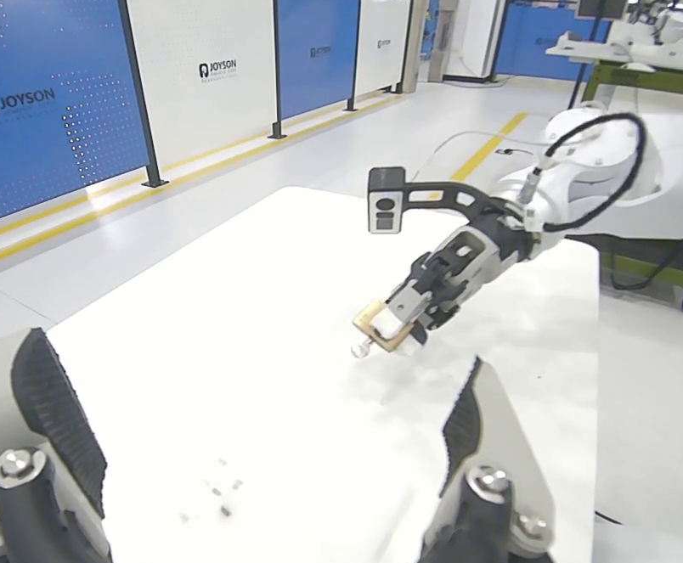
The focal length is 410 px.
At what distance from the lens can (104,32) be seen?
211.3 centimetres

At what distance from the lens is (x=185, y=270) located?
59.2cm

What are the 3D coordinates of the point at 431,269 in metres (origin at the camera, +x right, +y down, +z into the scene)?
(0.073, -0.009, 0.352)

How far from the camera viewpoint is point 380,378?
0.44 meters

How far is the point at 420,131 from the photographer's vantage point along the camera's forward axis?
13.452 ft

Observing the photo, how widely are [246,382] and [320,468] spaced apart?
0.13m

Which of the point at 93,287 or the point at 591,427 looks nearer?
the point at 591,427

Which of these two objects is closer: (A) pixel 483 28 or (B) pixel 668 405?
(B) pixel 668 405

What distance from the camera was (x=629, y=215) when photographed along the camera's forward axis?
1.322 ft

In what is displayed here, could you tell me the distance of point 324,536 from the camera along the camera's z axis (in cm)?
28.0

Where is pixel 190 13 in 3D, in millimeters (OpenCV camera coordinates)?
(-926, -1666, 2580)

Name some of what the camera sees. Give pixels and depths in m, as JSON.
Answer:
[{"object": "padlock", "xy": [367, 321], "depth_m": 0.369}]

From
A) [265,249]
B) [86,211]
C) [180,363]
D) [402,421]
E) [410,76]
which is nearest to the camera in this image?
[402,421]

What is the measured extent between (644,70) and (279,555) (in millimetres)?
1957

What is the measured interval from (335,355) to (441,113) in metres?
4.74

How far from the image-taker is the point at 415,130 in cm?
409.7

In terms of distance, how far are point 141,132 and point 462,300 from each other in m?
2.65

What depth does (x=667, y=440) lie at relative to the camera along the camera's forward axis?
47.50 inches
